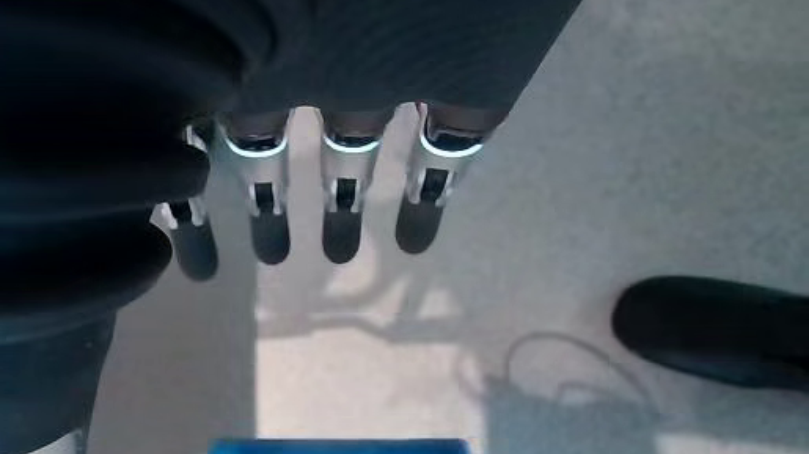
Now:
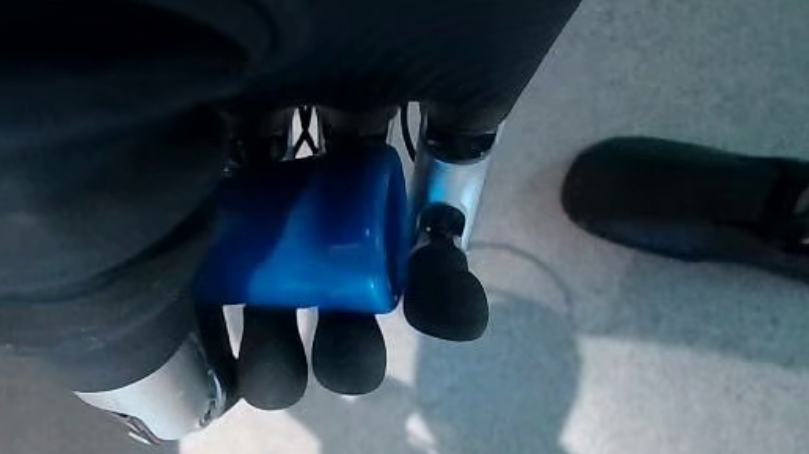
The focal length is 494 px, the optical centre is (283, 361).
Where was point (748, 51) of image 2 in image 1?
[775, 197]
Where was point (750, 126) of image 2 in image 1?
[788, 262]
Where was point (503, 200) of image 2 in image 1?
[558, 331]
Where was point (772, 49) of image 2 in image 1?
[798, 194]
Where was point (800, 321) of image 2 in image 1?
out of view
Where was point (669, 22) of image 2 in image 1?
[696, 178]
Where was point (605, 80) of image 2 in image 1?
[642, 229]
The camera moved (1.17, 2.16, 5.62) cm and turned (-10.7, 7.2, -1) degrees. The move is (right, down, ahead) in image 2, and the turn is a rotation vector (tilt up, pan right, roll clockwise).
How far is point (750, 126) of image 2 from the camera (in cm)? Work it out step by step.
Match in image 1: (788, 262)
Lens distortion: small
Without the rotation = (788, 262) rotated by (10.7, -7.2, 1) degrees = (698, 186)
Parallax in y = 186 - 126 = 60 px
Pixels from centre = 186 - 361 = -175 px
Depth = (focal length * move down - pixels from centre * move ahead) / parallax = (494 * 2.16 - (-175) * 5.62) / 60 = (1067.04 - (-983.5)) / 60 = 2050.54 / 60 = 34.2 cm
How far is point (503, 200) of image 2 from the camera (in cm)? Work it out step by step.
Match in image 1: (558, 331)
Lens distortion: small
Without the rotation = (558, 331) rotated by (10.7, -7.2, 1) degrees = (489, 245)
Parallax in y = 245 - 200 = 45 px
Pixels from centre = 245 - 361 = -116 px
Depth = (focal length * move down - pixels from centre * move ahead) / parallax = (494 * 2.16 - (-116) * 5.62) / 45 = (1067.04 - (-651.92)) / 45 = 1718.96 / 45 = 38.2 cm
